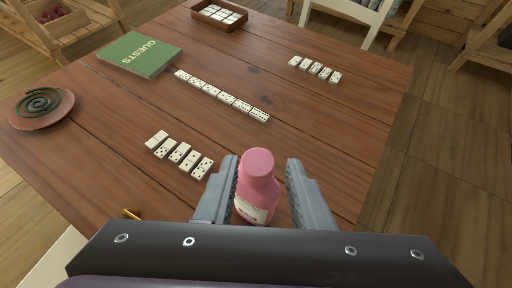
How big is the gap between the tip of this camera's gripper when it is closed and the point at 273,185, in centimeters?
12.5

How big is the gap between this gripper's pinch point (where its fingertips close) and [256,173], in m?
0.081

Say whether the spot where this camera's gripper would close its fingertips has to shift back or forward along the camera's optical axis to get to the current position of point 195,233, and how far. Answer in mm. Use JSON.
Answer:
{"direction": "back", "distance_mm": 93}

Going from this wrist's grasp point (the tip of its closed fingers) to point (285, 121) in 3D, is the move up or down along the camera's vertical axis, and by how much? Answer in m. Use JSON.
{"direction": "up", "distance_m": 0.076}

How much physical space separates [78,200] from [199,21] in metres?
0.689

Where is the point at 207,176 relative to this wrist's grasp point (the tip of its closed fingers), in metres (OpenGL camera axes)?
(-0.109, -0.051, -0.297)

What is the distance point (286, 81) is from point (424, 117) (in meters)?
1.485

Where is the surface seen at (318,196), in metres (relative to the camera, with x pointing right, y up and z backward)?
(0.034, -0.028, -0.115)

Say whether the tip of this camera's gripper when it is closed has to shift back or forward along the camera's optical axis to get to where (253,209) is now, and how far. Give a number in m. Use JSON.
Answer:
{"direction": "forward", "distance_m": 0.165}

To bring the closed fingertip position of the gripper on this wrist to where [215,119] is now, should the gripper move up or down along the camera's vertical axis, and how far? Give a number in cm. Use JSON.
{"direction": "up", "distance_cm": 8.1}

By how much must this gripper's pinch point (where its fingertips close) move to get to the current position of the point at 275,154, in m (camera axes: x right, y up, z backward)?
(0.041, -0.006, -0.333)

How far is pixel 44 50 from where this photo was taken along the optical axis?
1.527 meters

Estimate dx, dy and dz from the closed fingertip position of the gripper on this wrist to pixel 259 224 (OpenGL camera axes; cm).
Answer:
(0.2, -12.9, -22.8)

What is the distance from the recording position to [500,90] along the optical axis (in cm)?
177.0

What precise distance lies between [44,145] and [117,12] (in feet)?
5.837

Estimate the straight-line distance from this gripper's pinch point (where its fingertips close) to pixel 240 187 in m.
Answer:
0.139

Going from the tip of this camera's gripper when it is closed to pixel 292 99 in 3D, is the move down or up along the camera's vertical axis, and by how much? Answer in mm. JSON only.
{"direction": "up", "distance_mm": 142}

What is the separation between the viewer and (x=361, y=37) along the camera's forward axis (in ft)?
6.994

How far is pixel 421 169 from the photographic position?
133.4 centimetres

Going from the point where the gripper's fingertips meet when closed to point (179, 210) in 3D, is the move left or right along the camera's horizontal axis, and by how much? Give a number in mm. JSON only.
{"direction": "left", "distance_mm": 154}
